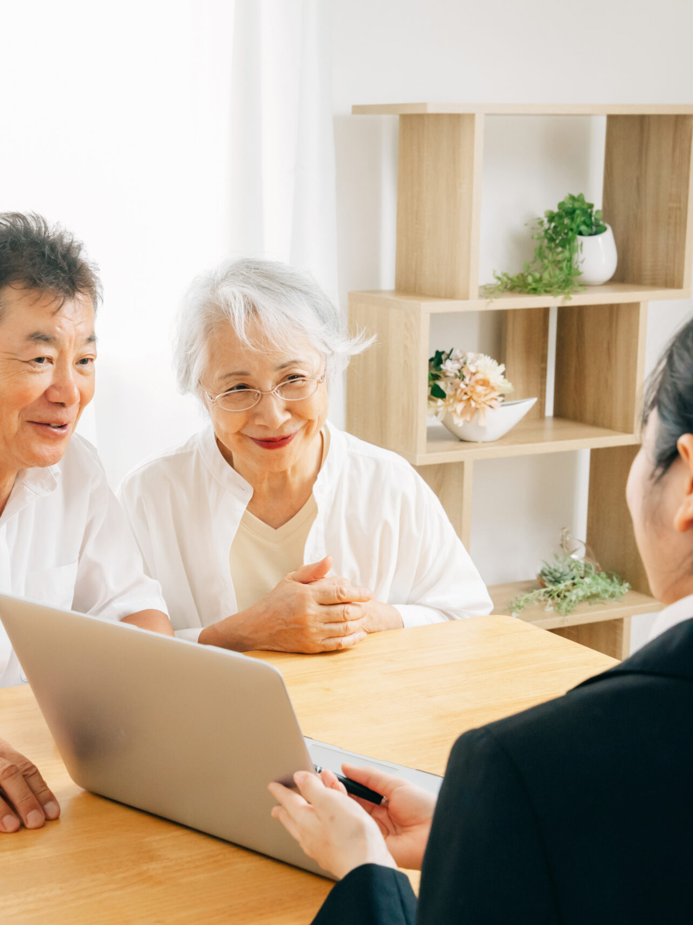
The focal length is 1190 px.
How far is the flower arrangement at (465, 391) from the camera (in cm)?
299.8
